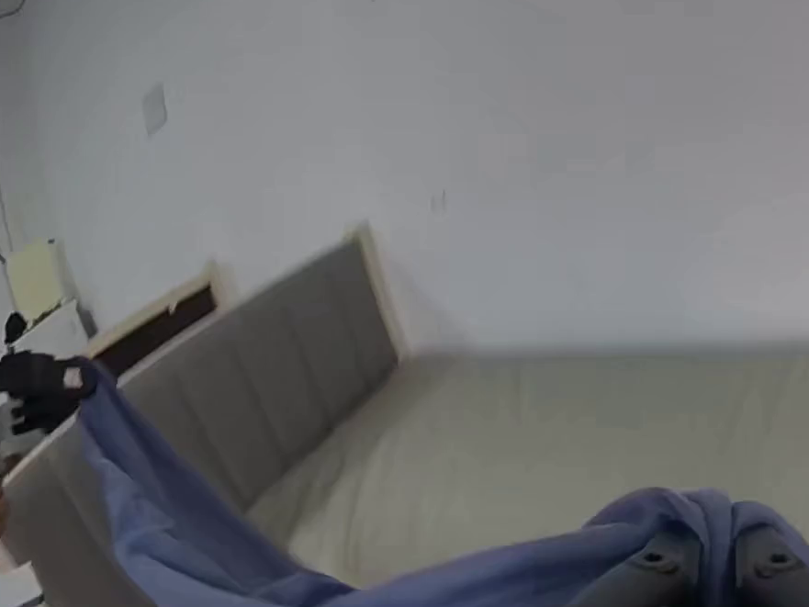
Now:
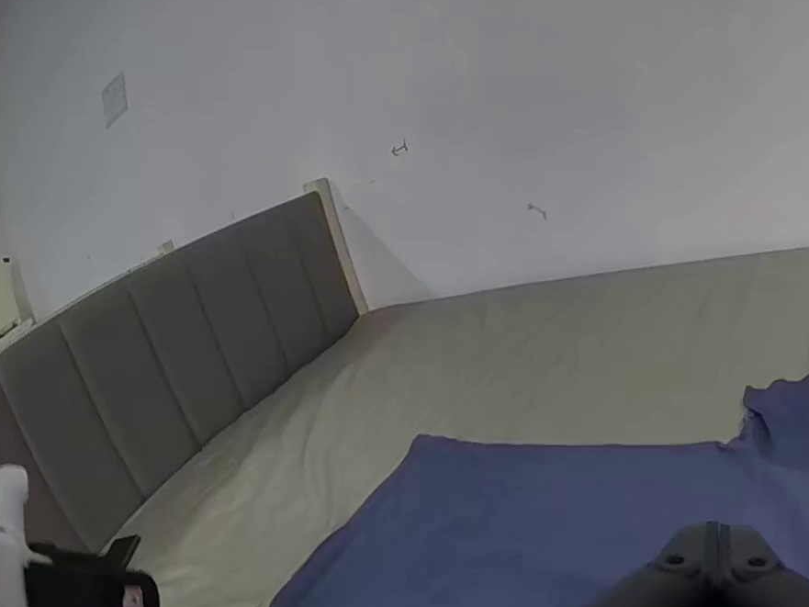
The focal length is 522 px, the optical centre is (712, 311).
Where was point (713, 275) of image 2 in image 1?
[746, 369]
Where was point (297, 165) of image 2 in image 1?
[336, 205]
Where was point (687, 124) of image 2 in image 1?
[731, 207]
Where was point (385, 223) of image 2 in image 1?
[425, 272]
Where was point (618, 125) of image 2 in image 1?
[660, 202]
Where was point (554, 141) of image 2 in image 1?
[594, 213]
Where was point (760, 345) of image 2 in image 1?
[780, 483]
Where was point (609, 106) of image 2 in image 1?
[651, 182]
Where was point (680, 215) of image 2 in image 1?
[720, 295]
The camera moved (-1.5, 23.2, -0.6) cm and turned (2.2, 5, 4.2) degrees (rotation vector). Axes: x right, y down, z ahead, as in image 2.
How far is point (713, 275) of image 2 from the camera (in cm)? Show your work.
In image 1: (746, 369)
Lens distortion: small
Corrected for the turn = (746, 369) rotated by (-2.2, -5, -4.2) degrees = (705, 388)
Parallax in y = 388 - 275 = 113 px
Pixels from centre = 388 - 311 = 77 px
Depth = (focal length * move down - pixels from centre * move ahead) / parallax = (522 * 23.2 - 77 * (-0.6)) / 113 = (12110.4 - (-46.2)) / 113 = 12156.6 / 113 = 107.6 cm
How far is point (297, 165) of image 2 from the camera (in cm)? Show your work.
In image 1: (336, 205)
Lens distortion: too large to triangulate
Depth by eye ~ 110.3 cm
